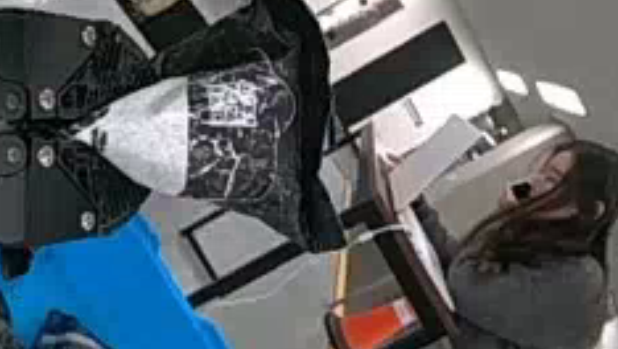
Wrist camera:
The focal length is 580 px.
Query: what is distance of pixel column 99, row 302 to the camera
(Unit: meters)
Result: 0.529 m
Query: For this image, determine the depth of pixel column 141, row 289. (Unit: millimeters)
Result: 532 mm
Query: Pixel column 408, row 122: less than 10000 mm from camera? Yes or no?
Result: Yes
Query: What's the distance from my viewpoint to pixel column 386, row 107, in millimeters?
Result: 7534 mm
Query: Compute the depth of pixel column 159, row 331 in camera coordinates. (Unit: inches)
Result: 21.1 in
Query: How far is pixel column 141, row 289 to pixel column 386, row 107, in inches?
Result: 282.4 in
